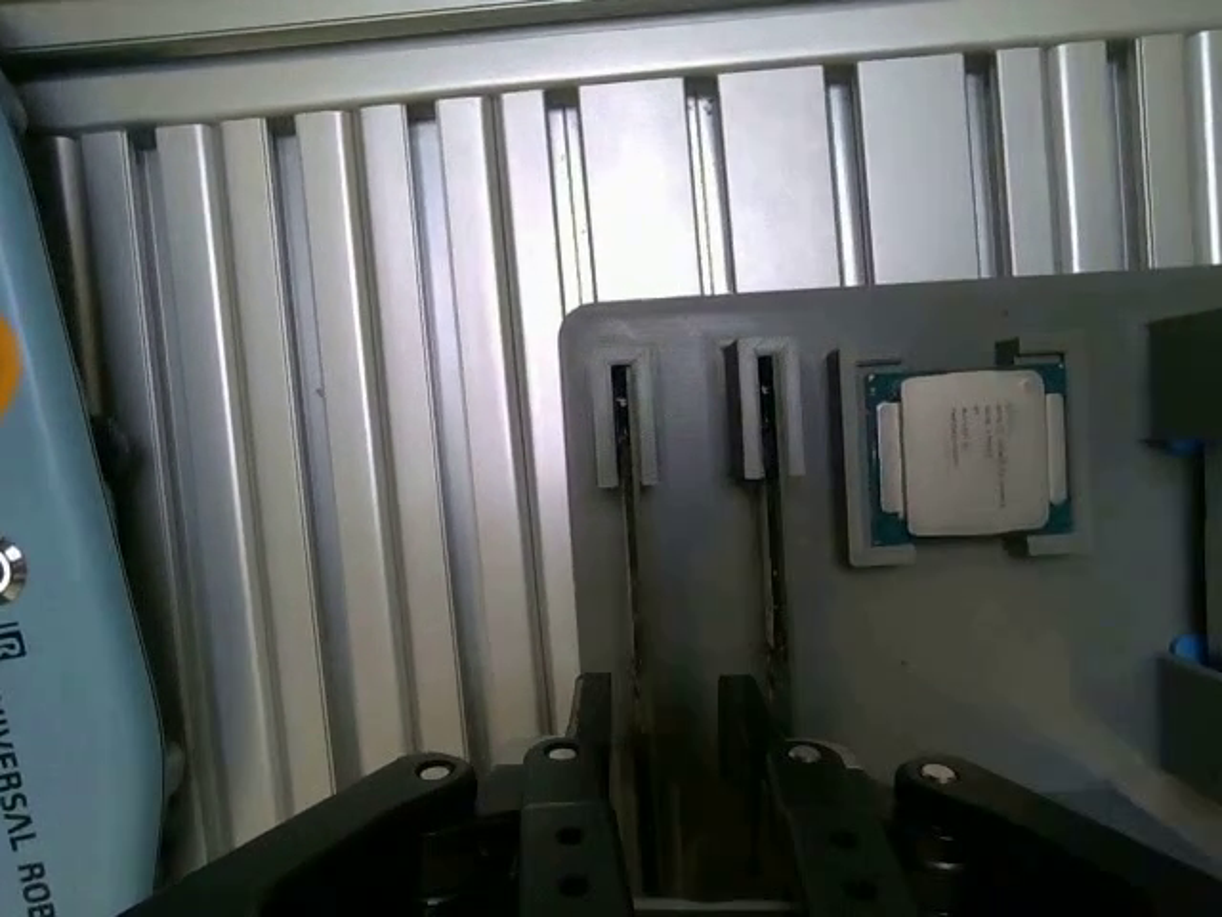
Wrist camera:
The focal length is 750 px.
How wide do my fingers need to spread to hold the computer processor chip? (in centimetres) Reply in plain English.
Measured across, the computer processor chip comes to 3.8 centimeters.
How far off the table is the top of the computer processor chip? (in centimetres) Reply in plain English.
The top of the computer processor chip is 2.2 centimeters above the table.
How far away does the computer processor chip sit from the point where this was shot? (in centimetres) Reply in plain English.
From the viewpoint of this photo, the computer processor chip is 19.4 centimeters away.
